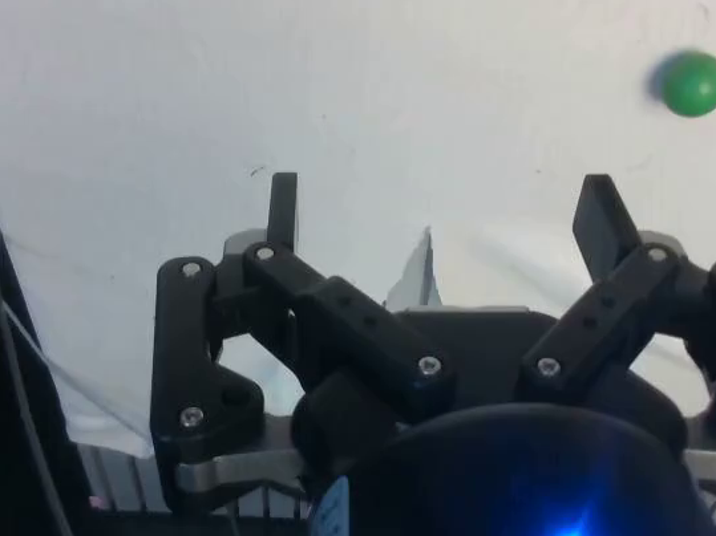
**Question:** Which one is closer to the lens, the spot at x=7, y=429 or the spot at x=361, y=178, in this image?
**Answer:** The spot at x=361, y=178.

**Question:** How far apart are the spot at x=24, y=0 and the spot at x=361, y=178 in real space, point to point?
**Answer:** Approximately 27.7cm.

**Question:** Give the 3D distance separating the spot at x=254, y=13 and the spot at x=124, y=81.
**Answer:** Approximately 11.5cm.

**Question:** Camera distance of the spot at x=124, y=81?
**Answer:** Approximately 60.4cm.

